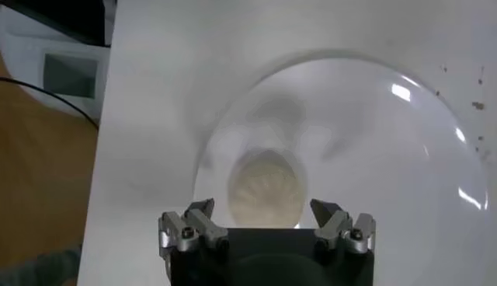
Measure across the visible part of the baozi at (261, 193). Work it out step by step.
Physical size ≈ 8.5 cm
Endpoints: (228, 193), (304, 193)
Apparent size = 304 - 228 = 76 px
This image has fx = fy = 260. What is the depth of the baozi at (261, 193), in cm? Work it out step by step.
Distance from the camera = focal length × physical size / apparent size = 260 × 8.5 / 76 = 29.1 cm
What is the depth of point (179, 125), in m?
0.294
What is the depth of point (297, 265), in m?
0.132
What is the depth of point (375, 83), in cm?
29.0
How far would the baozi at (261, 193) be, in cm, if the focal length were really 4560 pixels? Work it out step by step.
Distance from the camera = focal length × physical size / apparent size = 4560 × 8.5 / 76 = 510.0 cm
